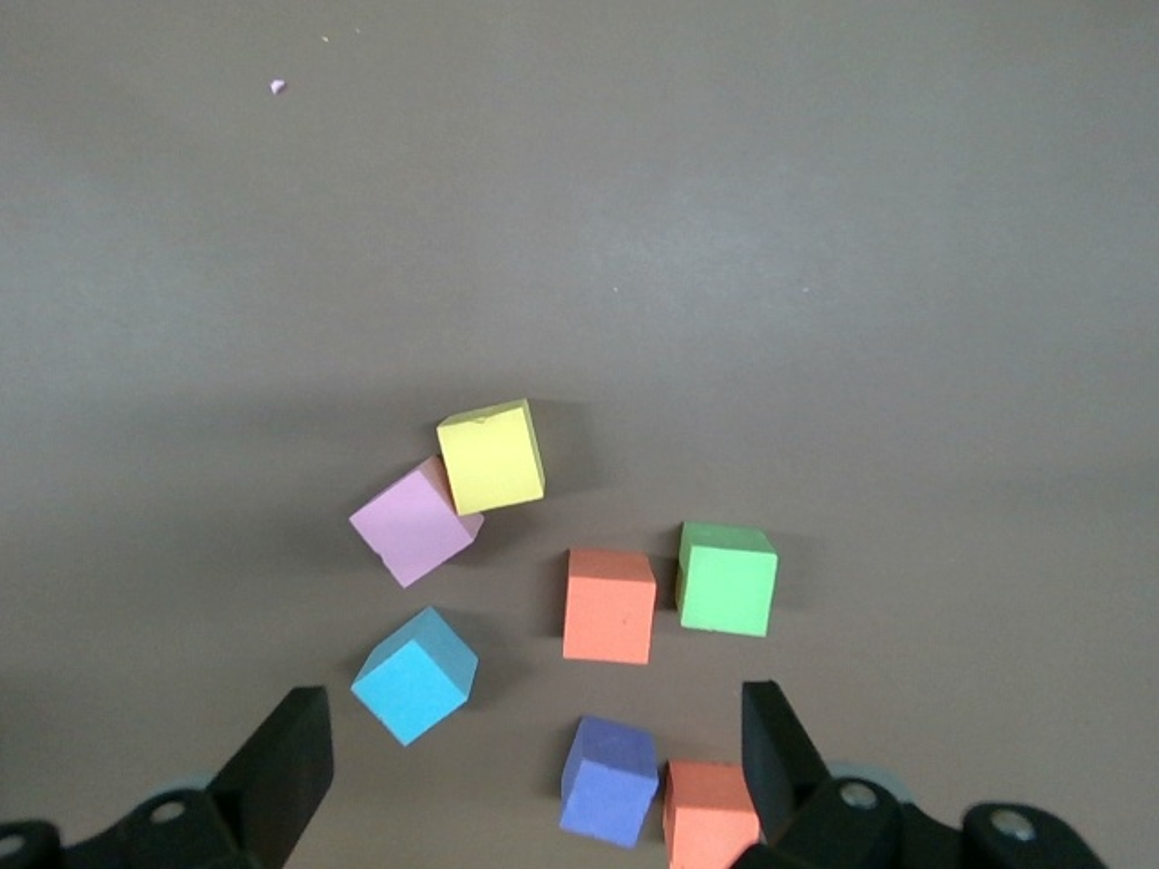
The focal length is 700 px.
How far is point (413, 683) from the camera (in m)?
0.485
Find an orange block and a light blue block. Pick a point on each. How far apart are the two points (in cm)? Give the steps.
Orange block: pixel (609, 583), depth ≈ 47.8 cm
Light blue block: pixel (417, 678), depth ≈ 48.4 cm
Difference in the image plane ≈ 14.9 cm
Depth difference = 48.4 - 47.8 = 0.6 cm
Straight-line distance = sqrt(difference in the image plane^2 + depth difference^2) = sqrt(14.9^2 + 0.6^2) = 14.9 cm
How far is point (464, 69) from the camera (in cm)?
47.6
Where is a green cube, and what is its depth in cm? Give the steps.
Position in the image: (727, 580)
Edge pixels: (720, 630), (731, 526)
Size in the image = sqrt((731 - 720)^2 + (630 - 526)^2) = 105 px
True size ≈ 7.6 cm
Depth = focal length * true size / size in the image = 700 * 7.6 / 105 = 50.7 cm
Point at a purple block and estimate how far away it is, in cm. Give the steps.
Position in the image: (411, 525)
Edge pixels: (377, 552), (452, 499)
Size in the image = sqrt((452 - 377)^2 + (552 - 499)^2) = 92 px
True size ≈ 6.4 cm
Depth = focal length * true size / size in the image = 700 * 6.4 / 92 = 48.7 cm
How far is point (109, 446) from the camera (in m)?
0.518
